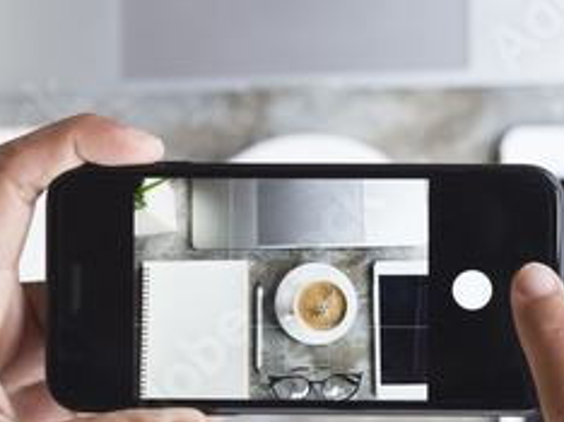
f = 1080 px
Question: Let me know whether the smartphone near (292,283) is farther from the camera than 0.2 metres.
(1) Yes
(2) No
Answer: (1)

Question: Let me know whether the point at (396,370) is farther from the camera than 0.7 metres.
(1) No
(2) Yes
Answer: (1)

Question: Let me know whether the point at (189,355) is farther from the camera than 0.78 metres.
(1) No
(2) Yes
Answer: (1)

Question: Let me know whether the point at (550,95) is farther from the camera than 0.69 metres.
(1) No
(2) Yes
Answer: (1)

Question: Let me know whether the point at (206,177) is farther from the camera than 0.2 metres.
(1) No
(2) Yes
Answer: (2)

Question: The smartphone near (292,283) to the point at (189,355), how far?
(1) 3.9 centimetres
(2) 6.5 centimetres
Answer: (1)

